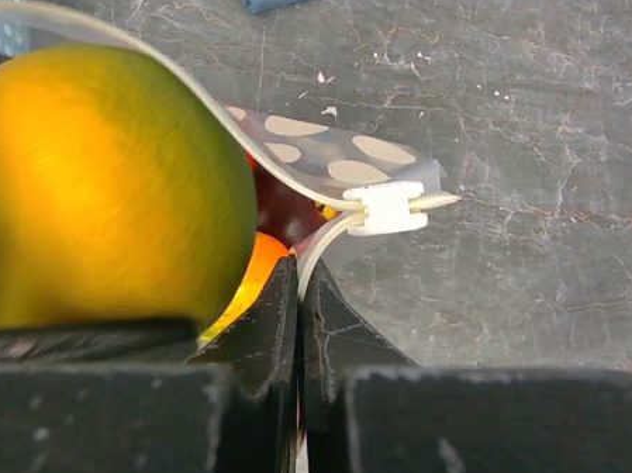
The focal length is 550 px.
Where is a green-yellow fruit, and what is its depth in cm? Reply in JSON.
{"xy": [90, 193], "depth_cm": 9.9}
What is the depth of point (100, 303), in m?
0.103
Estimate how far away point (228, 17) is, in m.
0.393
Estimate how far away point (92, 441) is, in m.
0.032
